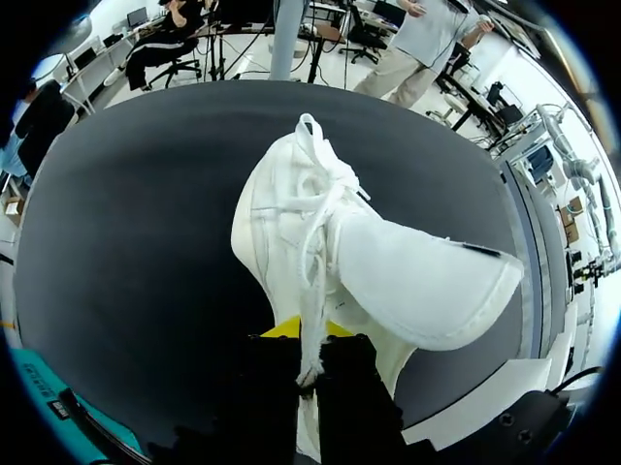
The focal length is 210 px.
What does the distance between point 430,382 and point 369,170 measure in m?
0.352

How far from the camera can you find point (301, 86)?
36.0 centimetres

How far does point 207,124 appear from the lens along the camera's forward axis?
28.2 cm

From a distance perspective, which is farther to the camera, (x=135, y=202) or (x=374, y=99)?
(x=374, y=99)

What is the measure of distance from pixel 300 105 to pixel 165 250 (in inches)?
13.33

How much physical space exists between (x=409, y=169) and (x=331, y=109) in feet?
0.623

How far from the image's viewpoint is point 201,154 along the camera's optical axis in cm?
26.0

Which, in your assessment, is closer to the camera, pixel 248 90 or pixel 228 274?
pixel 228 274

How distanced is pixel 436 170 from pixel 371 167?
174 mm

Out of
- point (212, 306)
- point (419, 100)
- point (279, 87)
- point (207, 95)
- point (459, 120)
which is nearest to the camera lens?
point (212, 306)

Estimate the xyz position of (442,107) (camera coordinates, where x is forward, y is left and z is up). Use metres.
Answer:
(2.212, -2.112, 2.057)

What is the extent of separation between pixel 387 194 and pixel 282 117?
22.1 centimetres

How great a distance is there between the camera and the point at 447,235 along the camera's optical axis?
0.989 ft

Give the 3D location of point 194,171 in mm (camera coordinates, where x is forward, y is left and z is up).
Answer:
(249, 163, 94)

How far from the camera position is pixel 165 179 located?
0.237 metres

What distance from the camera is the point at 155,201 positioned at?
0.737 feet

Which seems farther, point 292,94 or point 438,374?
point 292,94

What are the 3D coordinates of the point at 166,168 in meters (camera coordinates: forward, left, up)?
(0.242, 0.215, 0.105)

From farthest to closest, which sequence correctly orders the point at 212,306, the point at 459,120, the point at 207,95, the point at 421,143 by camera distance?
the point at 459,120 → the point at 421,143 → the point at 207,95 → the point at 212,306

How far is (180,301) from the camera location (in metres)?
0.195

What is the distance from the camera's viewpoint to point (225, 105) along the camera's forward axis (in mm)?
304

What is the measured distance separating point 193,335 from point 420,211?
37.0cm

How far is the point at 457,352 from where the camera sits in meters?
0.235
